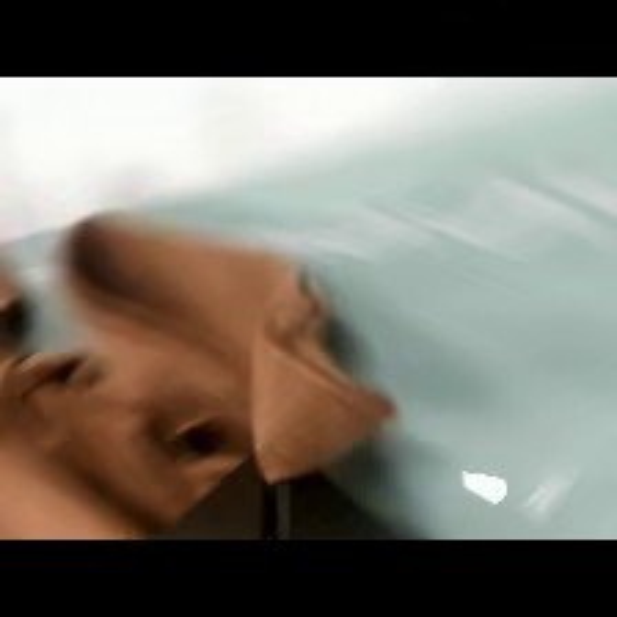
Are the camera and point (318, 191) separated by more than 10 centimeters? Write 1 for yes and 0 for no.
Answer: 1
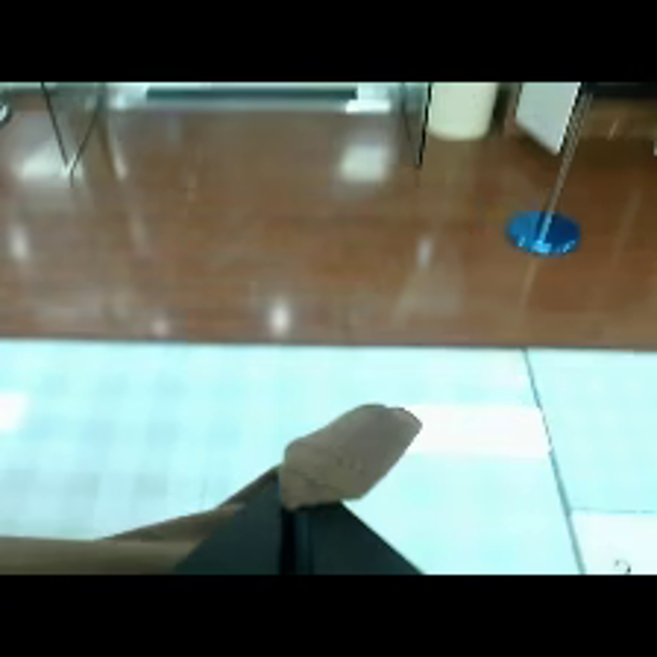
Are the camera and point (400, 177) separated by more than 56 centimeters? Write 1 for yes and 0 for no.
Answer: 1
